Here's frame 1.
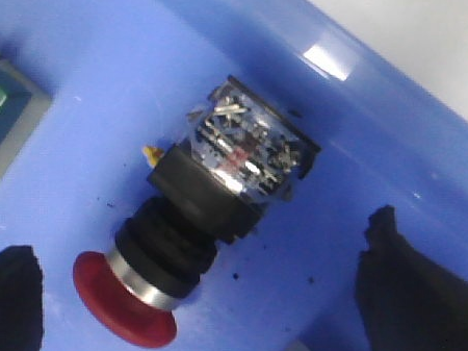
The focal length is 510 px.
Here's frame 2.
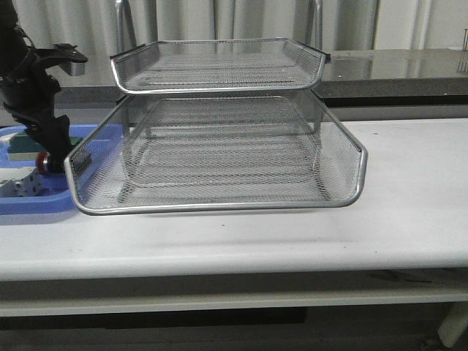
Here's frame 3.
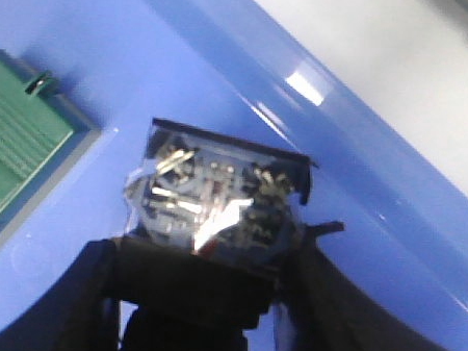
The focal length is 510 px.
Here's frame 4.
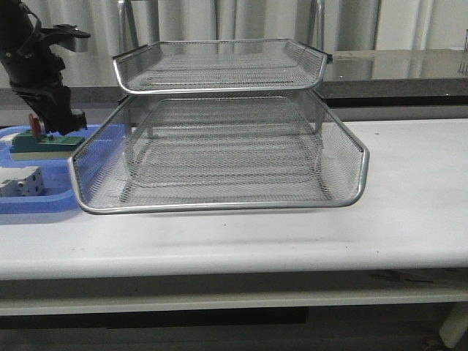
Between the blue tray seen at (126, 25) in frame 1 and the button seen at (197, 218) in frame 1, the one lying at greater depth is the blue tray.
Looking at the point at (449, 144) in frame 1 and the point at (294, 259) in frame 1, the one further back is the point at (294, 259) in frame 1.
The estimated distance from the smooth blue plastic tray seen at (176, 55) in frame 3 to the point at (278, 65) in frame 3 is 48 millimeters.
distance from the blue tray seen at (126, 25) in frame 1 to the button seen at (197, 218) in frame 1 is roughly 74 millimeters
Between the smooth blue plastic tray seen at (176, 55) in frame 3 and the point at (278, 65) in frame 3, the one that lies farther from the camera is the smooth blue plastic tray seen at (176, 55) in frame 3.
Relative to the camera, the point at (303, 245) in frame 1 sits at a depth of 174 millimeters.
